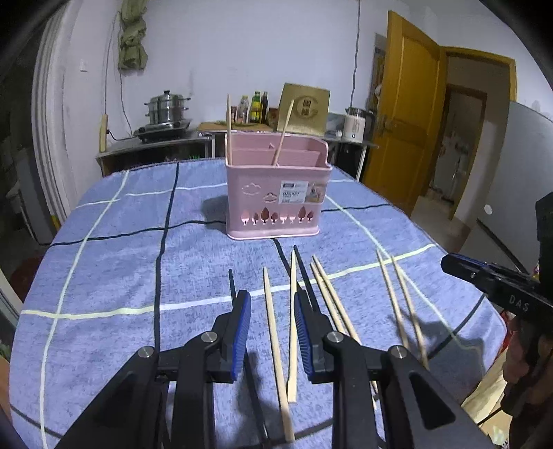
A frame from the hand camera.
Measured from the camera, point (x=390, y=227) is 374 mm away.
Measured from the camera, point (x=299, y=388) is 150 mm away.
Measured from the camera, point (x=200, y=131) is 1009 mm away.
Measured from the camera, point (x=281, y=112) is 1078 mm away.
